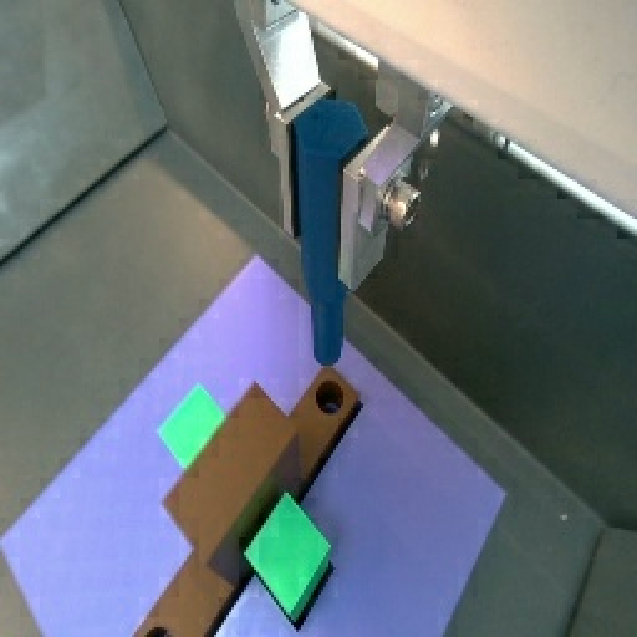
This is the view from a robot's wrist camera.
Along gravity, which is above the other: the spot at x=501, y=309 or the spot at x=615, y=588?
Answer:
spot at x=501, y=309
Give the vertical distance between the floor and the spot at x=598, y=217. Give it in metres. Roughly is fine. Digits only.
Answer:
0.15
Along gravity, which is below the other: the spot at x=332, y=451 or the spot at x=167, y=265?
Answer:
spot at x=167, y=265
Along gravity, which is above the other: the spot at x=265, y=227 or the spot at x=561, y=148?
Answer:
spot at x=561, y=148
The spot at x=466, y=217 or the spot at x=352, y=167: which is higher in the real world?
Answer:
spot at x=352, y=167
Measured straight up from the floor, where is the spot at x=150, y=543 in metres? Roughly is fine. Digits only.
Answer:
0.05
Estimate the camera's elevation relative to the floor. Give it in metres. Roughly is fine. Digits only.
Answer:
0.31
